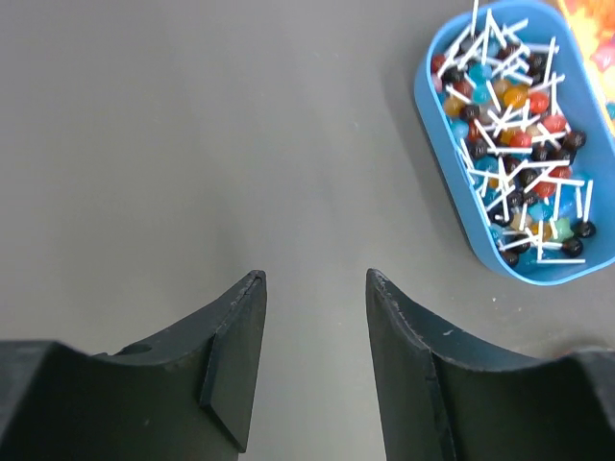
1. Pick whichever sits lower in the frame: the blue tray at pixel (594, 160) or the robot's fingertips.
the robot's fingertips
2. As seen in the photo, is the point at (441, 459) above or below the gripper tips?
below
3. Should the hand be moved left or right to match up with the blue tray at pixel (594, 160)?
right
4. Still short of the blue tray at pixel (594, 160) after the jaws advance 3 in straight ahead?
yes
